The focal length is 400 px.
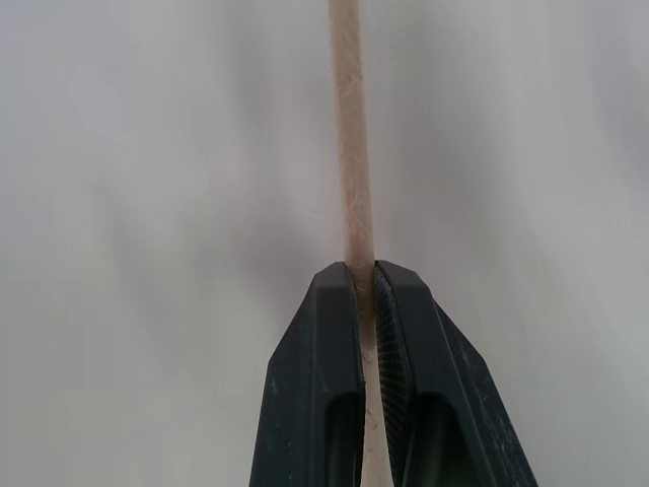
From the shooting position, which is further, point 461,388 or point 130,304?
point 130,304

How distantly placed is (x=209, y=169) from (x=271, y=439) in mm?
101

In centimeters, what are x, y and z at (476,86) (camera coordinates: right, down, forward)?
(5.3, -5.5, 13.9)

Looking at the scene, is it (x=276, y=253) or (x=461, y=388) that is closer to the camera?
(x=461, y=388)

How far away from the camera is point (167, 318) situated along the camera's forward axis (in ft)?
0.430

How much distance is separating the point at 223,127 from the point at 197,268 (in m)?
0.049

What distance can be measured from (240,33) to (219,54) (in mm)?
10

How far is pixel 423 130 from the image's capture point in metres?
0.130

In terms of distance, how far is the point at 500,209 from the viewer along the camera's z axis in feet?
0.442

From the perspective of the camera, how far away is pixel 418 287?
3.01 inches

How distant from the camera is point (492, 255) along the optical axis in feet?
0.433

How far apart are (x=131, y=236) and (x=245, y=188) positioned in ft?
0.139

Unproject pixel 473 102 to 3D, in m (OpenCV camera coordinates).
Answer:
(0.051, -0.049, 0.138)

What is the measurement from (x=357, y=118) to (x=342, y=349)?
77 millimetres

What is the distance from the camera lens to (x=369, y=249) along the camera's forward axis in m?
0.098

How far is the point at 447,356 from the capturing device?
0.212 feet

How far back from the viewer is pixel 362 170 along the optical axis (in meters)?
0.118

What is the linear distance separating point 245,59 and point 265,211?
0.054 meters

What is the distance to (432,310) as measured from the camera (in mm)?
72

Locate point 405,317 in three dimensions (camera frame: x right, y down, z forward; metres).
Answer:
(0.014, 0.013, 0.070)

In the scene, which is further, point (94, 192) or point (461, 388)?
point (94, 192)
